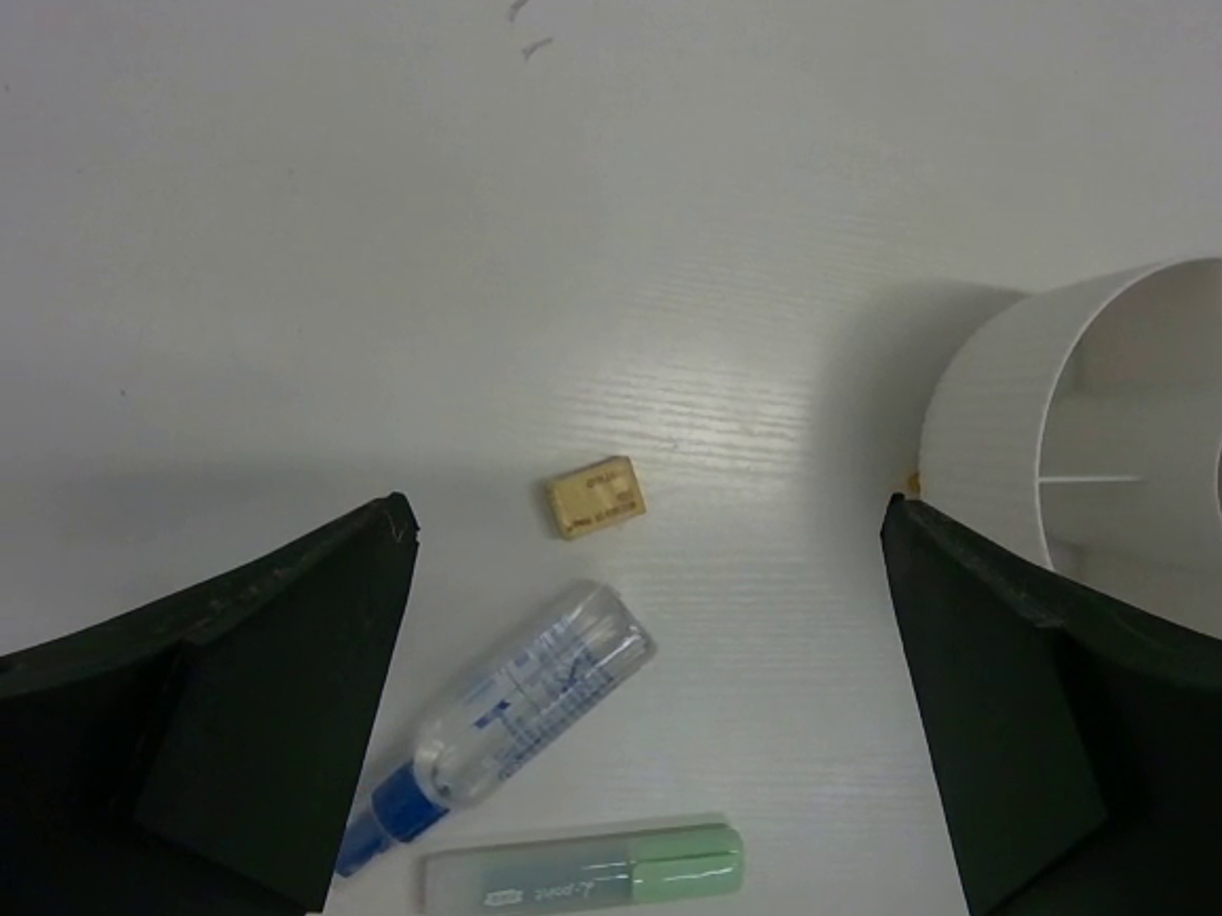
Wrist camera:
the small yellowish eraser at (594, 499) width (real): 2.3 centimetres
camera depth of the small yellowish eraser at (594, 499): 30.3 centimetres
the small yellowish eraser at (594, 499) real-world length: 3.3 centimetres
